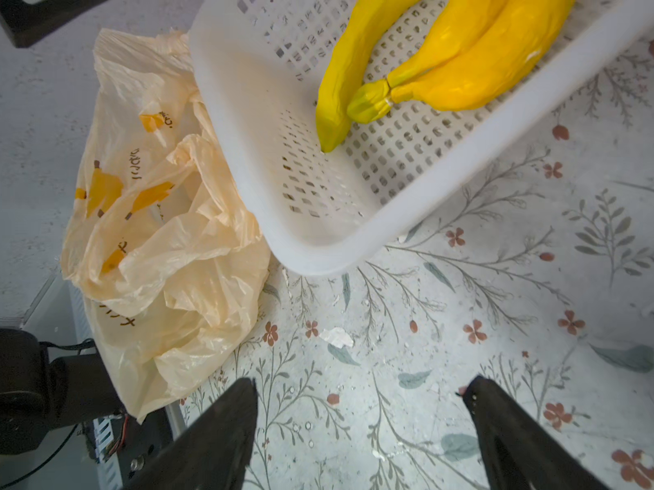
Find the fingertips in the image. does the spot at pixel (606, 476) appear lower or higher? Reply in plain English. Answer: The spot at pixel (606, 476) is lower in the image.
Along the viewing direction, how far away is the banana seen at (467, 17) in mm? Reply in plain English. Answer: Approximately 175 millimetres.
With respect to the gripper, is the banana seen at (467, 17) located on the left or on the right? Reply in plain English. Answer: Easy: right.
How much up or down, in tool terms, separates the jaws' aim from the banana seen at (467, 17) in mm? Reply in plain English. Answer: Roughly 128 millimetres up.
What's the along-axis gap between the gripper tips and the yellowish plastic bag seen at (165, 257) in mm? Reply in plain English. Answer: 112 millimetres along the approach axis.
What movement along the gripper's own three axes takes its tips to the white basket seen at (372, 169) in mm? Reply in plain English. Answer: It needs 5 millimetres to the right, 31 millimetres up and 185 millimetres forward.
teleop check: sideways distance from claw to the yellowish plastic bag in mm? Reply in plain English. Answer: I'd say 150 millimetres to the left.
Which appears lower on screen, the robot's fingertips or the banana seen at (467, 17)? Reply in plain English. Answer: The robot's fingertips are lower in the camera image.
